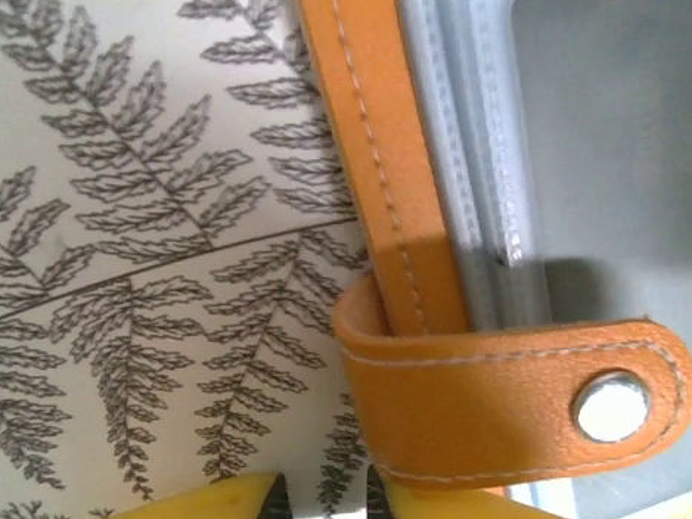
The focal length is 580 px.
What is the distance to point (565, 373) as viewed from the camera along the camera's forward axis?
6.9 cm

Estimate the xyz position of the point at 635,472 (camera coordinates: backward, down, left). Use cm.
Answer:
(-10.9, 4.0, -5.4)

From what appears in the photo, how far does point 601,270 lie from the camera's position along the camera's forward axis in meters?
0.089

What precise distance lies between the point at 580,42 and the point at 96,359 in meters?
0.075

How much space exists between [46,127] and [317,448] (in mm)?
60

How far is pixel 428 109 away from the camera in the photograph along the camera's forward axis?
69mm

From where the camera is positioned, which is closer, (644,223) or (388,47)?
(388,47)

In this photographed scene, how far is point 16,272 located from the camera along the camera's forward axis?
69 mm

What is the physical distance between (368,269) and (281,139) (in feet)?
0.072

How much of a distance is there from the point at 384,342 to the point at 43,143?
46 mm

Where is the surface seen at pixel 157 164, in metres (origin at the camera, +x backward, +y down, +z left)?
(-0.069, -0.012, 0.023)

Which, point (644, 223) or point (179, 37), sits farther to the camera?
point (644, 223)

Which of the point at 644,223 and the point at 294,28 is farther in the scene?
the point at 644,223

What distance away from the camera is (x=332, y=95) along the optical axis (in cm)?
6.8

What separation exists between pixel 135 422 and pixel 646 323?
0.068 m

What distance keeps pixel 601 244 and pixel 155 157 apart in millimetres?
64

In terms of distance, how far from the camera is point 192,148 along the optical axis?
0.070 metres

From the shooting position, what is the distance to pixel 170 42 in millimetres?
65

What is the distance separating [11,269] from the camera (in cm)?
6.9

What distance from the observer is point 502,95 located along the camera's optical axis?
0.066 metres

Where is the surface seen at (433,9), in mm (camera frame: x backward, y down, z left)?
(-65, -28, -10)
